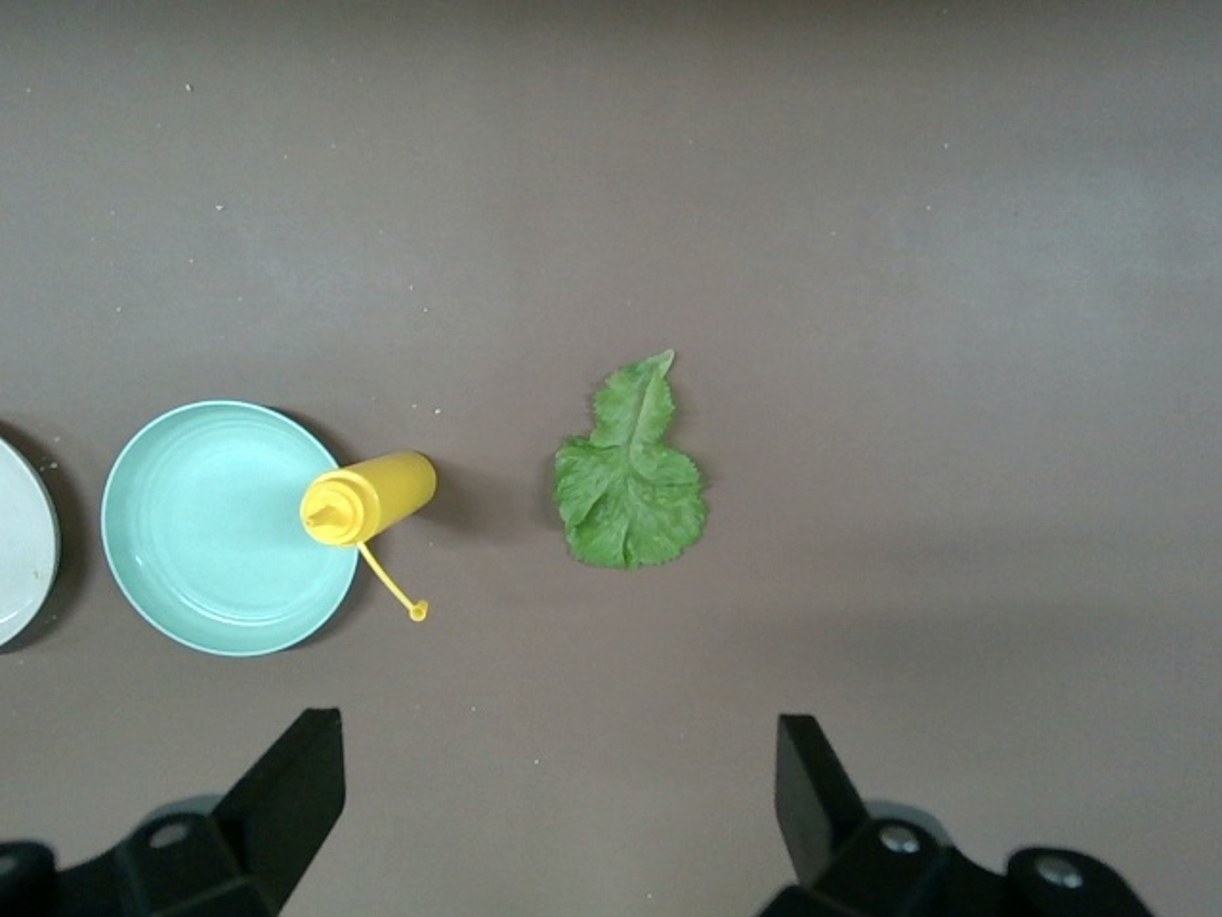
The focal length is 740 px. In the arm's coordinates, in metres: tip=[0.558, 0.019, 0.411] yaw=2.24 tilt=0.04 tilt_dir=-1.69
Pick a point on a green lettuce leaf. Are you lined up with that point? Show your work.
Green lettuce leaf: at (631, 501)
Where the gripper would land: (610, 492)
Gap right in the picture ≈ 0.015 m
Gap up in the picture ≈ -0.007 m
Picture right, in the arm's axes = (cos(yaw), sin(yaw)) = (cos(2.24), sin(2.24)) = (-0.620, 0.784)
Picture up, in the arm's axes = (-sin(yaw), cos(yaw)) = (-0.784, -0.620)
Move = gap right · picture right + gap up · picture up = 0.015 · (-0.620, 0.784) + (-0.007) · (-0.784, -0.620) = (-0.004, 0.016) m
Target = tip + move = (0.558, 0.019) + (-0.004, 0.016) = (0.554, 0.035) m
Length of the move = √((-0.004)² + 0.016²) = 0.016 m
Lined up (within 0.02 m)? 0.016 < 0.02, so yes
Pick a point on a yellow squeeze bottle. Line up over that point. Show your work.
Yellow squeeze bottle: at (350, 505)
Where the gripper would land: (610, 492)
Gap right in the picture ≈ -0.147 m
Gap up in the picture ≈ 0.012 m
Picture right, in the arm's axes = (cos(yaw), sin(yaw)) = (cos(2.24), sin(2.24)) = (-0.620, 0.784)
Picture up, in the arm's axes = (-sin(yaw), cos(yaw)) = (-0.784, -0.620)
Move = gap right · picture right + gap up · picture up = -0.147 · (-0.620, 0.784) + 0.012 · (-0.784, -0.620) = (0.082, -0.123) m
Target = tip + move = (0.558, 0.019) + (0.082, -0.123) = (0.640, -0.104) m
Length of the move = √(0.082² + (-0.123)²) = 0.148 m
Lined up before moving (within 0.02 m)? 0.148 ≥ 0.02, so no
